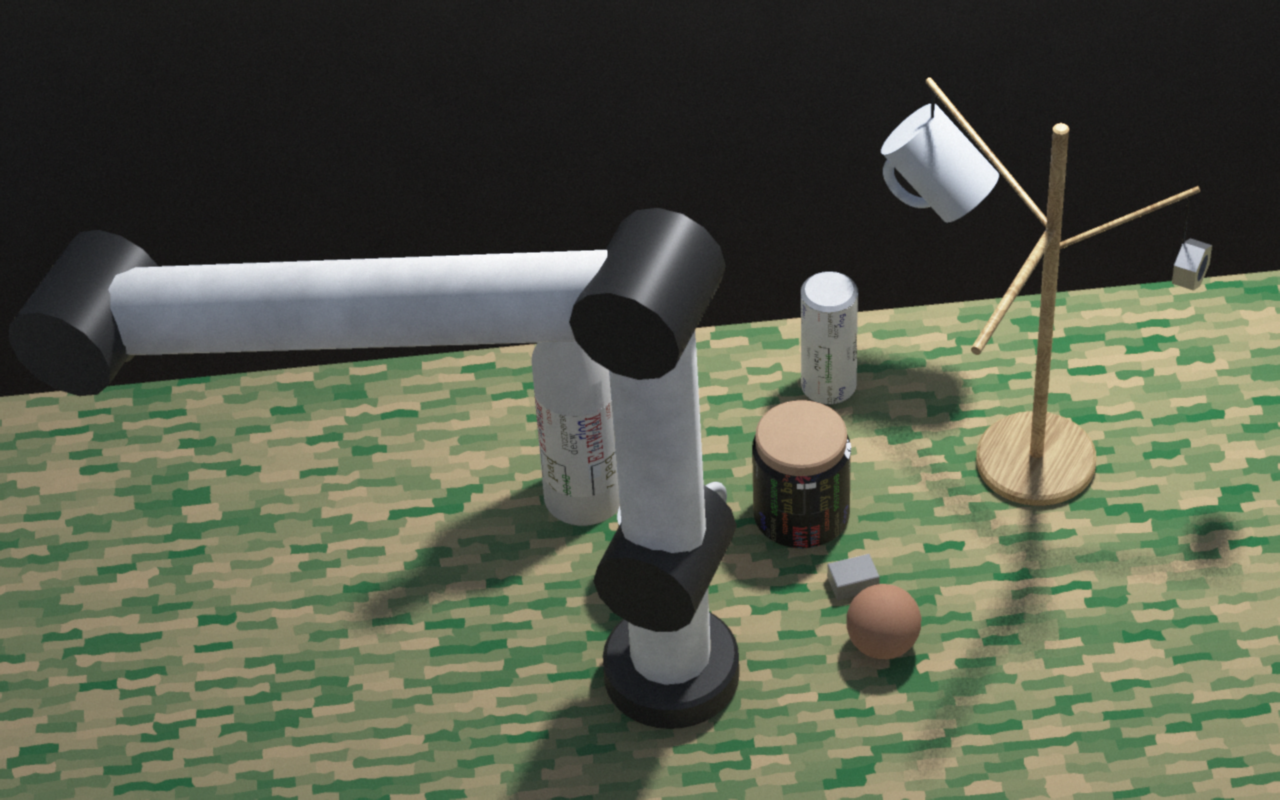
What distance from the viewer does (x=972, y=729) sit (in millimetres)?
2837

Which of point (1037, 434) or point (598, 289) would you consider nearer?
point (598, 289)

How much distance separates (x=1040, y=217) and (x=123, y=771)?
36.88 inches

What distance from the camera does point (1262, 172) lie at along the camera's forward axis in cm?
358.7

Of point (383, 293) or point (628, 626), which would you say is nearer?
point (383, 293)

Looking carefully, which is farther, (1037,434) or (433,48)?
(433,48)

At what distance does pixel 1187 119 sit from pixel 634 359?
1195 millimetres

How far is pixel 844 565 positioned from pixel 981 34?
2.369 feet

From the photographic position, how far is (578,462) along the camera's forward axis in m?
2.951

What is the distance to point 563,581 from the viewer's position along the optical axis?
2970mm

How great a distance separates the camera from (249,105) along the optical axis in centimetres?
337.0

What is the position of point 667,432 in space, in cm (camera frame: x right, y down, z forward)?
(2.2, 2.6, 260.4)

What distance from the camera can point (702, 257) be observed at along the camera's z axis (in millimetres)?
2523

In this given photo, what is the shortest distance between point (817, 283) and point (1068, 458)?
0.286 meters

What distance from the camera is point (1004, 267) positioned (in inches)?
143.94

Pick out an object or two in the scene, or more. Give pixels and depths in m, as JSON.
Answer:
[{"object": "bottle", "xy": [575, 434], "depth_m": 2.923}, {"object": "block", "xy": [852, 576], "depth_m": 2.934}]

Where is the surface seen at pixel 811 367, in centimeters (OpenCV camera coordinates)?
(16.2, -3.1, 307.3)

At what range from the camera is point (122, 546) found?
3020 mm
